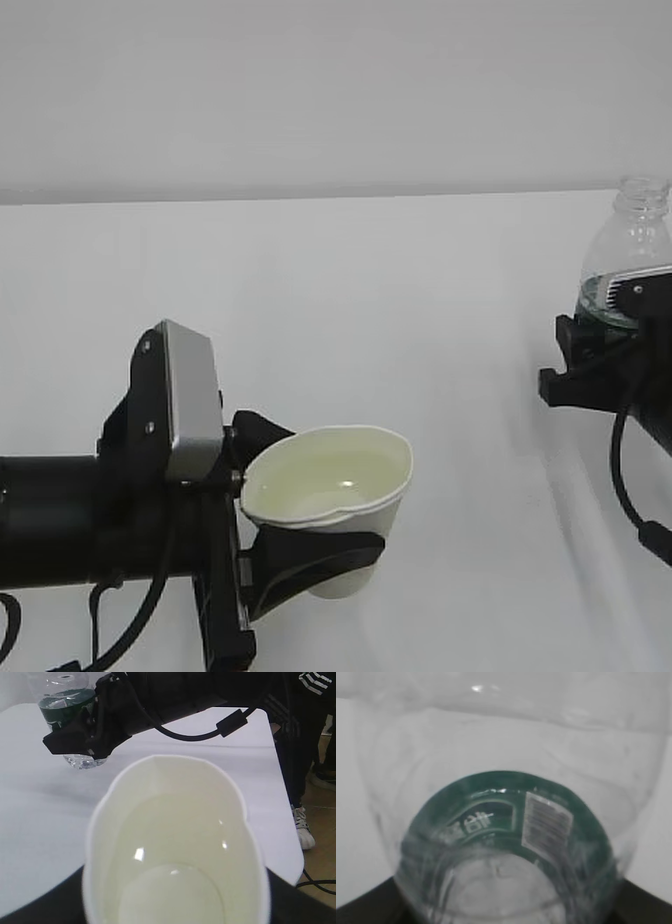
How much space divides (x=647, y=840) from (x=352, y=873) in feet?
0.767

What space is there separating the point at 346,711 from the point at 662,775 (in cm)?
41.8

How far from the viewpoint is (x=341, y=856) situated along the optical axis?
18.9 cm

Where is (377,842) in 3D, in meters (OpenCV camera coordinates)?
(-0.099, 0.041, 0.201)

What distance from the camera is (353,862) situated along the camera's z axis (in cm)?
18.6

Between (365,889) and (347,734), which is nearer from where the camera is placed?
(365,889)

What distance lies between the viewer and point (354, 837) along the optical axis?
203mm

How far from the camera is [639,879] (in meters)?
0.195

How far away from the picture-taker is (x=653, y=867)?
20.4 centimetres

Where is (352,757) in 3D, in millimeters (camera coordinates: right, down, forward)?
(-166, -33, 282)

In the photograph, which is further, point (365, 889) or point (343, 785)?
point (343, 785)

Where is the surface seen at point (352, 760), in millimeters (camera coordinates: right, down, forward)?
(-164, -30, 278)

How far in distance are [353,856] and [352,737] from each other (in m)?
0.180

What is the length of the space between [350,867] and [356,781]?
10.0cm

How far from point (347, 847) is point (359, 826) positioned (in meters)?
0.021

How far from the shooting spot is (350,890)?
17.1 centimetres

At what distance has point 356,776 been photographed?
259mm

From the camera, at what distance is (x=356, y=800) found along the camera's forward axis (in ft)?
0.768

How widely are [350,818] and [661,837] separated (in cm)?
26.9

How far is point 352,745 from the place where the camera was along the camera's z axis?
300mm
